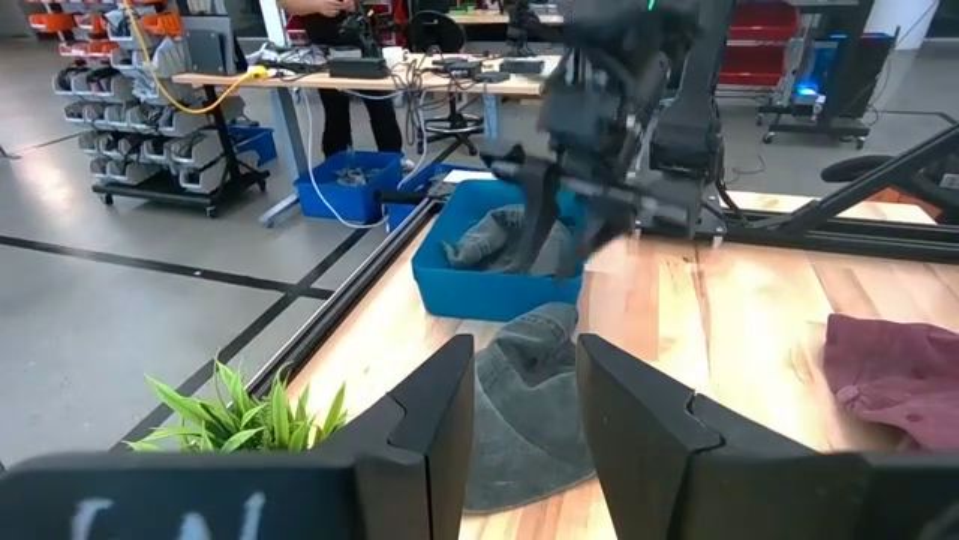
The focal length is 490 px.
**Question:** To reach the grey hat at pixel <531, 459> in this image, which way should the blue bin at pixel <460, 293> go vertically?
a: up
b: down
**Answer:** b: down

**Question:** Suppose the gripper extends 20 inches forward. Do the fingertips end up beyond the point level with the blue bin at pixel <460, 293>?
a: No
b: Yes
**Answer:** b: Yes

**Question:** Along the image's horizontal axis, which side of the jaws does the grey hat fall on?
a: left
b: right
**Answer:** b: right

**Question:** On which side of the blue bin at pixel <460, 293> does the gripper appear in the picture, right or left?
a: left
b: right
**Answer:** b: right

**Question:** Does moving the gripper forward 6 inches result in the fingertips stopping short of the grey hat?
a: No
b: Yes
**Answer:** b: Yes

